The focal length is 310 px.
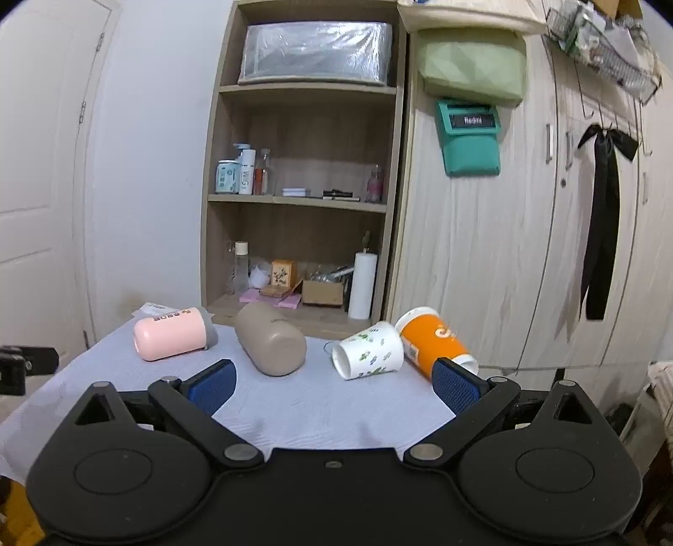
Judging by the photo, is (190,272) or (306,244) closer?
(306,244)

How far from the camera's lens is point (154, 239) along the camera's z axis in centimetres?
115.3

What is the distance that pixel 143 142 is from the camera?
1036mm

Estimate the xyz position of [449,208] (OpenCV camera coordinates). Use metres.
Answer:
(0.254, -0.182, 0.643)

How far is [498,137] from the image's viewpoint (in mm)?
583

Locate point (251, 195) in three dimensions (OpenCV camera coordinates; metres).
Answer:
(-0.205, -0.237, 0.741)

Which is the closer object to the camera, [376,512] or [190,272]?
[376,512]

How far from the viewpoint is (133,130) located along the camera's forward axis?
1.02m

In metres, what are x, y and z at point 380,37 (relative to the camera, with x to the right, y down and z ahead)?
(0.115, -0.629, 0.582)

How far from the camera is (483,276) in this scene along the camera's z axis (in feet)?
2.22

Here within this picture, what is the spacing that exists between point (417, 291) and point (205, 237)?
0.56m

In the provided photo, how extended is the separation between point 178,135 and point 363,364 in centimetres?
116.1

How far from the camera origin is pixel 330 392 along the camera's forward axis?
0.38 meters

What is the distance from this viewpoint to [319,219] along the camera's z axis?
1009 millimetres

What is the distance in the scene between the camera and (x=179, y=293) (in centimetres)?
121.3

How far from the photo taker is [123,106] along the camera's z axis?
980 millimetres

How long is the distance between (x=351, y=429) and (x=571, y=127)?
2.777 feet

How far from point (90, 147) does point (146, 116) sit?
0.34 metres

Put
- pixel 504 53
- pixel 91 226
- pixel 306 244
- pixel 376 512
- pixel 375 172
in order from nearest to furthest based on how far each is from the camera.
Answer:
pixel 376 512 → pixel 504 53 → pixel 375 172 → pixel 306 244 → pixel 91 226

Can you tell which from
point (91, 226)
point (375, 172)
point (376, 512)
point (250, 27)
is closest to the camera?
point (376, 512)

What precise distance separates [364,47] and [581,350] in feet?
3.37

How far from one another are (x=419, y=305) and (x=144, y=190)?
116.1 cm
